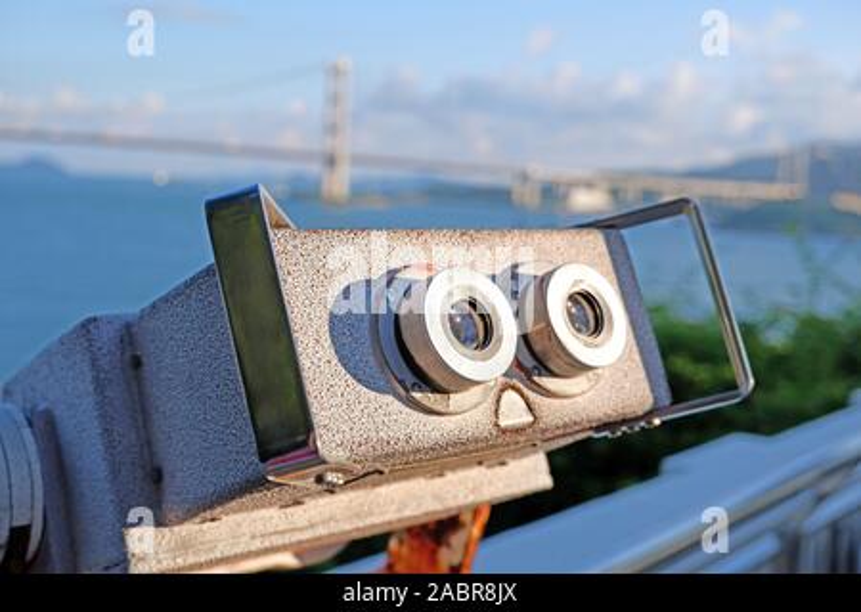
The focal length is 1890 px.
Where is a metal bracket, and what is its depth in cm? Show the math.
Position in the image: (720, 306)
Edge pixels: (674, 199), (701, 412)
Size in the image = √((701 - 674)² + (412 - 199)²) = 215 px
Real size ≈ 11.6 cm
Depth = focal length · real size / size in the image = 1890 · 11.6 / 215 = 102.0 cm
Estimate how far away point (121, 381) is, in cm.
90.1
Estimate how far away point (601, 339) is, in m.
0.92
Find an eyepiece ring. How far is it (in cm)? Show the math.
Position in the image: (446, 339)
Edge pixels: (427, 284), (490, 379)
Size in the image = √((490 - 427)² + (379 - 284)²) = 114 px
Real size ≈ 5.1 cm
Depth = focal length · real size / size in the image = 1890 · 5.1 / 114 = 84.6 cm
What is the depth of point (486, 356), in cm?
84.6
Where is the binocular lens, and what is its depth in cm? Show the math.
Position in the image: (573, 320)
Edge pixels: (546, 274), (601, 366)
Size in the image = √((601 - 546)² + (366 - 274)²) = 107 px
Real size ≈ 5.1 cm
Depth = focal length · real size / size in the image = 1890 · 5.1 / 107 = 90.1 cm
